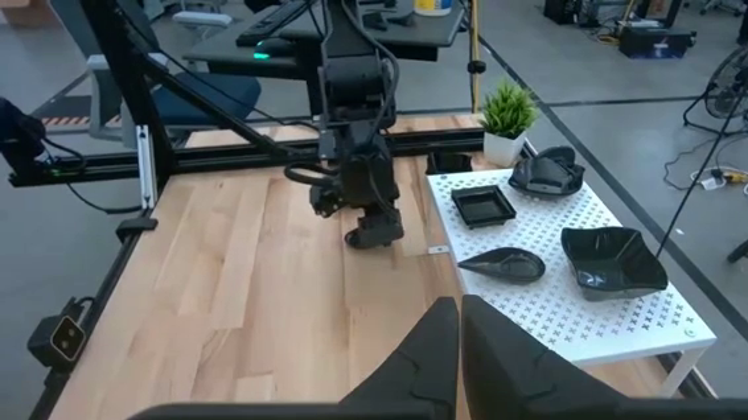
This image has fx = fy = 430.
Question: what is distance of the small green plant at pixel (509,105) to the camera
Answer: 81.1 cm

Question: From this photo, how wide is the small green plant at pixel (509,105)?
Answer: 10.0 cm

